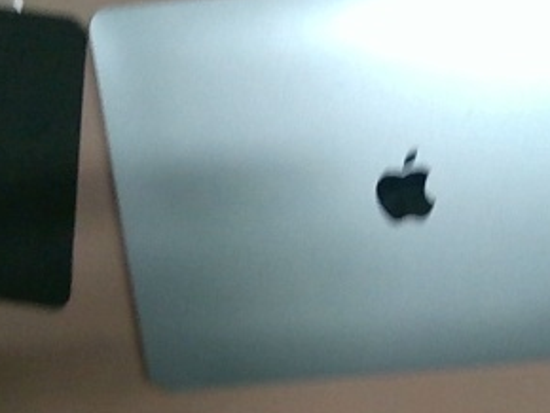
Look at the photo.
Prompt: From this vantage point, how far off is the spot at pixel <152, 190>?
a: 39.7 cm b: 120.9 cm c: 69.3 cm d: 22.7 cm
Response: a

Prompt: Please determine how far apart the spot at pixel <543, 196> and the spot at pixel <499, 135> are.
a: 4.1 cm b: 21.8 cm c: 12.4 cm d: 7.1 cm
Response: a

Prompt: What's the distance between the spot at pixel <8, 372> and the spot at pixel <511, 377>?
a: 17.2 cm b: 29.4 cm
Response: b

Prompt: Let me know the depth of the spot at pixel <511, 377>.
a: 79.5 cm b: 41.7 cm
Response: b

